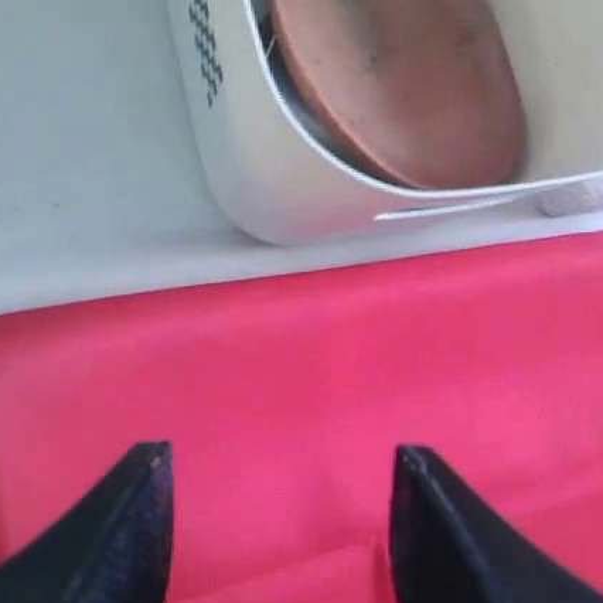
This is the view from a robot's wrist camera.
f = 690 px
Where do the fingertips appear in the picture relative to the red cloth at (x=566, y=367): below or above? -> Below.
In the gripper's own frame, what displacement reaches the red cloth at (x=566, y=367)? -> Right: 16.1 cm; down: 10.1 cm; forward: 26.3 cm.
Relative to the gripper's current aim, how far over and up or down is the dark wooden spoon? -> Right: 5.5 cm; up: 5.7 cm.
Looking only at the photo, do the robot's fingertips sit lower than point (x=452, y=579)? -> No.
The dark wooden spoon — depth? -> 31.5 cm.
